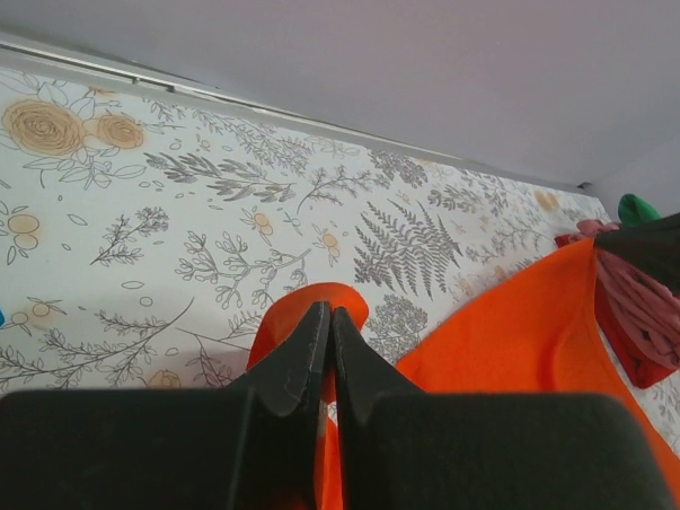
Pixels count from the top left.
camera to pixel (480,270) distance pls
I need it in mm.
450 millimetres
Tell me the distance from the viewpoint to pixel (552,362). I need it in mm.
423 millimetres
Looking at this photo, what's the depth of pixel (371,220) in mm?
381 millimetres
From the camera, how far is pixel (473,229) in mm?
480 millimetres
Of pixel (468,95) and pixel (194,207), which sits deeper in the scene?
pixel (468,95)
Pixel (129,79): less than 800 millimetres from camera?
yes
